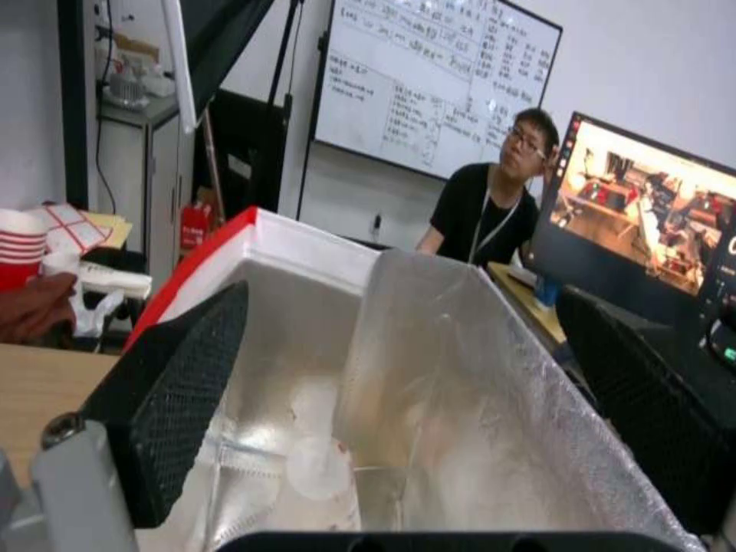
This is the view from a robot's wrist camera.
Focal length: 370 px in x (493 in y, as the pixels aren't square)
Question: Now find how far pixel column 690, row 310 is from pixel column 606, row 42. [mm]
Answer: 2152 mm

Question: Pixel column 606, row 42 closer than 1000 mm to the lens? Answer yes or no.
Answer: No

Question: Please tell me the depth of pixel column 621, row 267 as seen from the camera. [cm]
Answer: 112 cm

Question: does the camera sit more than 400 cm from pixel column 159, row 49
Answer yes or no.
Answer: No

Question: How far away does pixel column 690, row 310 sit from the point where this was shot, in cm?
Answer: 104 cm

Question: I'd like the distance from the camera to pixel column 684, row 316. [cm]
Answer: 105 cm

